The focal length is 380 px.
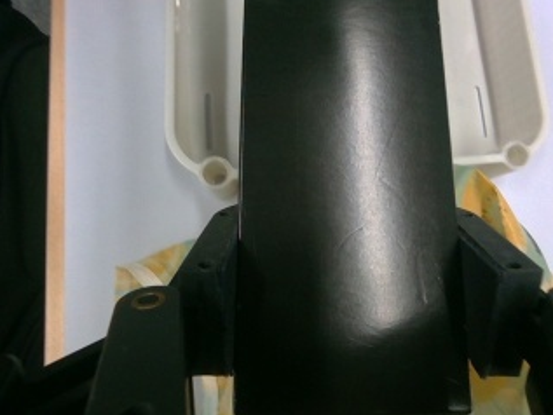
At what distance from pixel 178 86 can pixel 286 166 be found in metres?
0.146

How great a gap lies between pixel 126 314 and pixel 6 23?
0.367 meters

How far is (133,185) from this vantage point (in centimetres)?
22.6

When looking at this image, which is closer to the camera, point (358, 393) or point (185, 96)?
point (358, 393)

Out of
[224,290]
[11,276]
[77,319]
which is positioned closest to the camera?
[224,290]

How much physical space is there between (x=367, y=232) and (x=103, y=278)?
0.182 m

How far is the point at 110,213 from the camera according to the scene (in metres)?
0.224

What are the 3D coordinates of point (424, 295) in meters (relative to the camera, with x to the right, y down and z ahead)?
(0.032, 0.019, 0.080)

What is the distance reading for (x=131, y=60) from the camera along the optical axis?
0.780ft

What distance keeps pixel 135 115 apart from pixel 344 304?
196mm

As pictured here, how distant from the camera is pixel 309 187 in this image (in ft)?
0.280

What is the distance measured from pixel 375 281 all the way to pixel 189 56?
0.204m

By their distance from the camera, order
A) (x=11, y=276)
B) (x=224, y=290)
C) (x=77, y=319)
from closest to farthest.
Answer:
(x=224, y=290) → (x=77, y=319) → (x=11, y=276)

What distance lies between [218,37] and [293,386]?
0.219 metres

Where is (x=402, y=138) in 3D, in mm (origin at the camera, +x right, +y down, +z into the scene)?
(30, -16, 87)

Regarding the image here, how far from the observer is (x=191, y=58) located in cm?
23.6

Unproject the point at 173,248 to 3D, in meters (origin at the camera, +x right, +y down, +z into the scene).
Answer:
(-0.050, 0.020, 0.189)

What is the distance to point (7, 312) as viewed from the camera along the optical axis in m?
0.286

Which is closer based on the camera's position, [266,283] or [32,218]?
[266,283]

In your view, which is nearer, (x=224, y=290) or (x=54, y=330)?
(x=224, y=290)

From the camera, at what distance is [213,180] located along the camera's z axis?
0.193m

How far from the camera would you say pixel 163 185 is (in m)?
0.227

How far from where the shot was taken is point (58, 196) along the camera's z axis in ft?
0.769
